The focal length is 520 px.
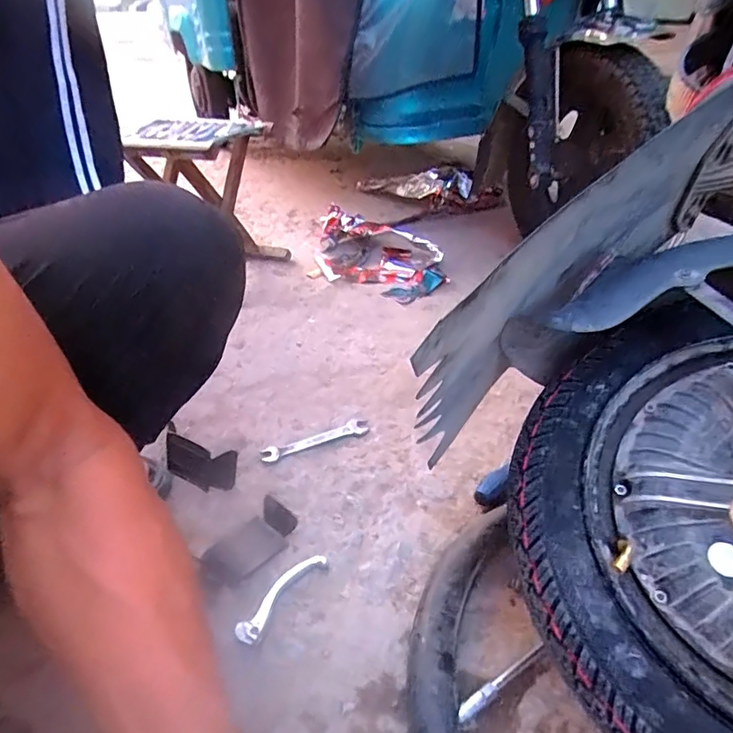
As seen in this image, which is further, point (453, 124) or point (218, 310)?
point (453, 124)

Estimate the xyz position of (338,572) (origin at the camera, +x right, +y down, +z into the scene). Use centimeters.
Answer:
(-3.1, 22.3, 56.0)

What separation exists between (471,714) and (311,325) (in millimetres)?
704

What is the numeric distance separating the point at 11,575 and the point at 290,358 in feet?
2.145

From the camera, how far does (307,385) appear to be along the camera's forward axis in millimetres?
850

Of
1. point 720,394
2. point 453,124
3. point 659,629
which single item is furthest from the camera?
point 453,124

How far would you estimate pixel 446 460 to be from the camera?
68.4 centimetres

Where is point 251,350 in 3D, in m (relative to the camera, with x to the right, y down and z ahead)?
(-0.209, -0.030, 0.947)

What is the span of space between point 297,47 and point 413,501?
1.046m

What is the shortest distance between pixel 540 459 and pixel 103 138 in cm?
84.5

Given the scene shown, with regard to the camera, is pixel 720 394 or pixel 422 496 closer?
pixel 720 394

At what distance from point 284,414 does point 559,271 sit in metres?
0.471

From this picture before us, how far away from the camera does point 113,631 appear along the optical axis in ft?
0.850

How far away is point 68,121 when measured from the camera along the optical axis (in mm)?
812

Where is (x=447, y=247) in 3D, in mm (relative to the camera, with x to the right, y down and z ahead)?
(204, -299, 1313)

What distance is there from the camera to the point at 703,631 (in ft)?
0.992

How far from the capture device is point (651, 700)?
0.286m

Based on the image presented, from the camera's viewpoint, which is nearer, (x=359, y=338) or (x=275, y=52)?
(x=359, y=338)

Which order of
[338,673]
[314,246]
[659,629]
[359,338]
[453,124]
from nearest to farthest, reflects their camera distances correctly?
[659,629], [338,673], [359,338], [453,124], [314,246]

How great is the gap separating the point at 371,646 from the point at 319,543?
131 millimetres

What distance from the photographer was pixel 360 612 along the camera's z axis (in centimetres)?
52.0

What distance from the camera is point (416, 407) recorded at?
2.535ft

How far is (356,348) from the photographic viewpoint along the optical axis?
93.8 cm
